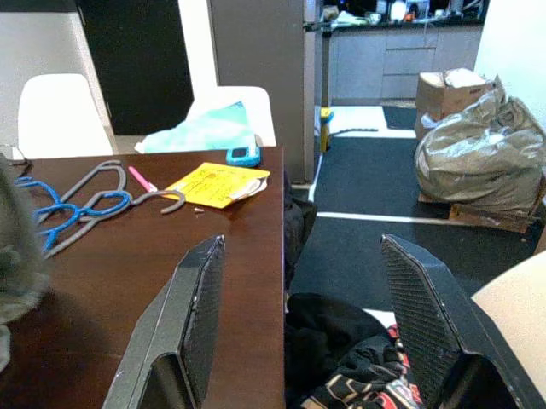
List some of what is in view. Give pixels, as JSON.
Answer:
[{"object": "grey hanger", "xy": [129, 200]}]

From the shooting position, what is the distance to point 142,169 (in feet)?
2.078

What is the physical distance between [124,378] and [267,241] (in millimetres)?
347

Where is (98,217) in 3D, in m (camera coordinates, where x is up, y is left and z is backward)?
(-0.022, 0.239, -0.485)

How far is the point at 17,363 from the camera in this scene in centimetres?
28.3

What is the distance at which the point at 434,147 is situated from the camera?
1.438m

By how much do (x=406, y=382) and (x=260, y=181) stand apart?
1.066 feet

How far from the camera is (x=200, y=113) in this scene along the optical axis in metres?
1.052

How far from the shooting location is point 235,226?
448 millimetres

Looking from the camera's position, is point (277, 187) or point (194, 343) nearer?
point (194, 343)

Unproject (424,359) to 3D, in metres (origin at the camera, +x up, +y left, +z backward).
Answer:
(-0.037, -0.036, -0.082)

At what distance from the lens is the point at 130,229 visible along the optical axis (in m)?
0.456

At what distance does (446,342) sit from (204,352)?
2.10 inches

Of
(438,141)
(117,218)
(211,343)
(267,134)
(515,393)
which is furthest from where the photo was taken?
(438,141)

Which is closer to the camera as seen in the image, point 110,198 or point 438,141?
point 110,198

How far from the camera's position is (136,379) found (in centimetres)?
6.5

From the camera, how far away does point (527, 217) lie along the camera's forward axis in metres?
1.387

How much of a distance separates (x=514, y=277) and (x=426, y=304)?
0.382m
